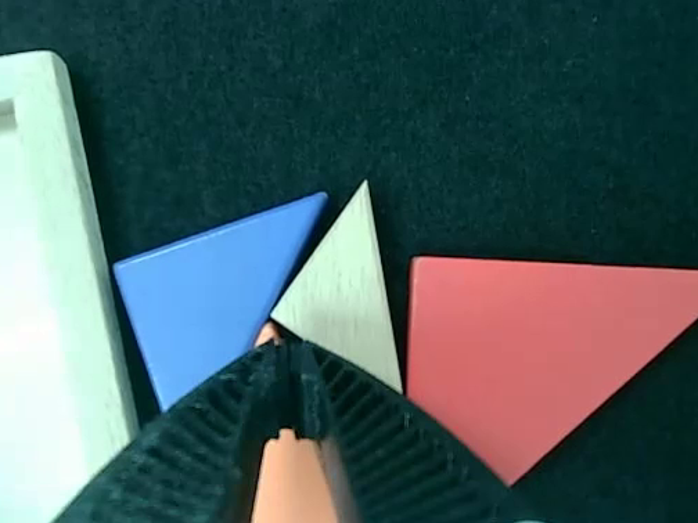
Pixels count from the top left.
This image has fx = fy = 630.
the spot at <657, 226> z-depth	140 millimetres
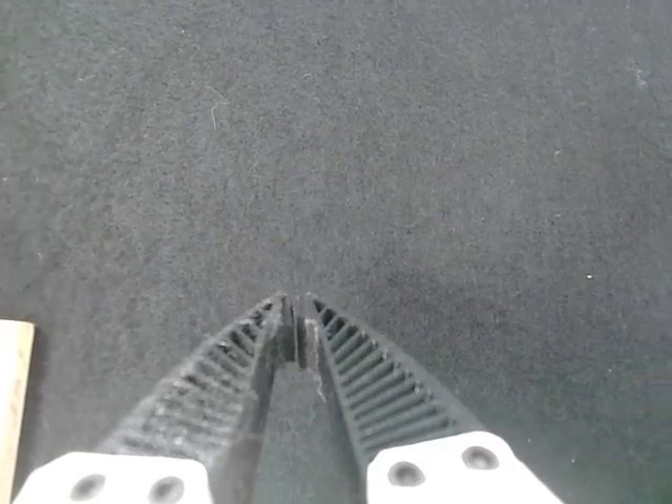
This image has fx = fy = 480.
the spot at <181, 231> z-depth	167 millimetres
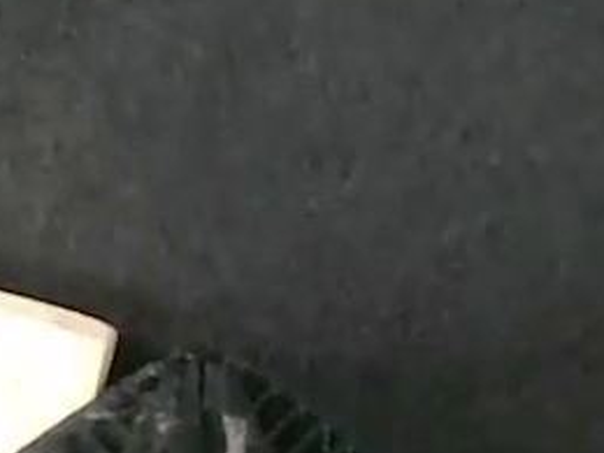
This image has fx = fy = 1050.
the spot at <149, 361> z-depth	116 millimetres
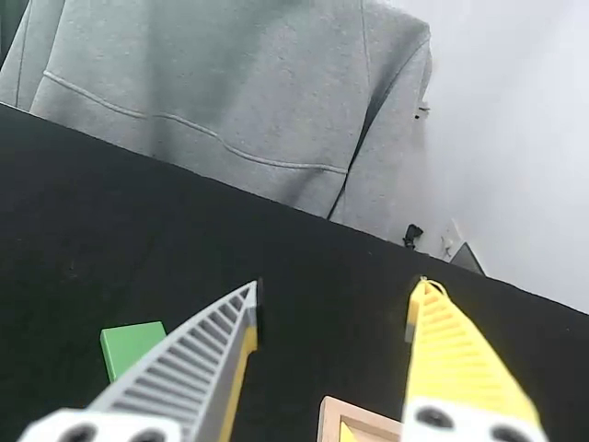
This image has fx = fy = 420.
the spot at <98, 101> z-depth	466 millimetres
